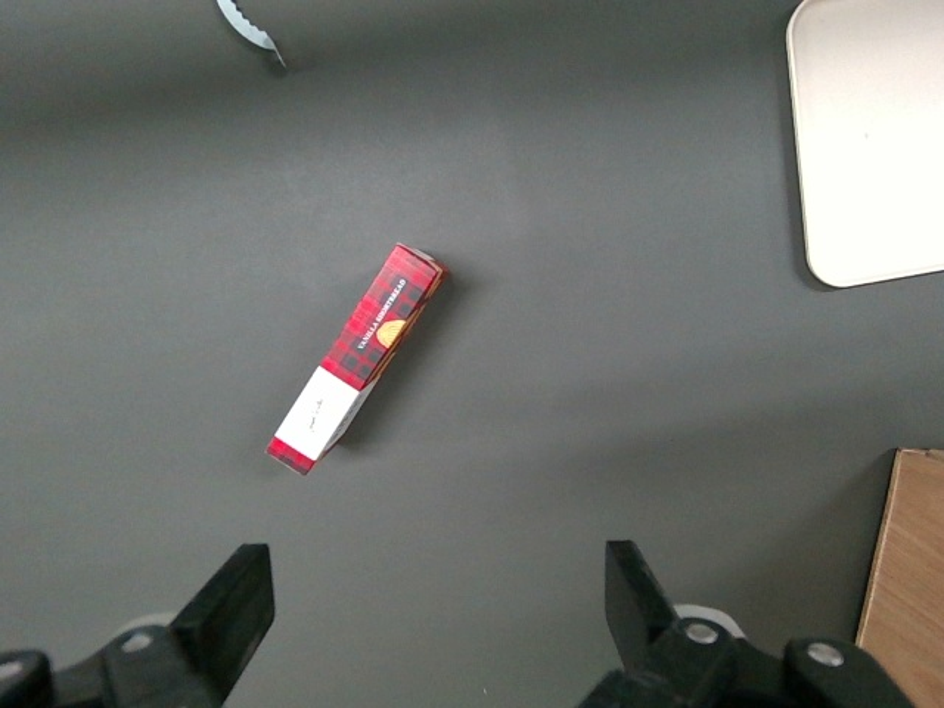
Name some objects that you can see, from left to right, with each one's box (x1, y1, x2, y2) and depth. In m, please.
1. white serrated plastic object: [217, 0, 285, 66], 0.518 m
2. red and white box: [267, 243, 447, 475], 0.475 m
3. white tray: [788, 0, 944, 288], 0.524 m

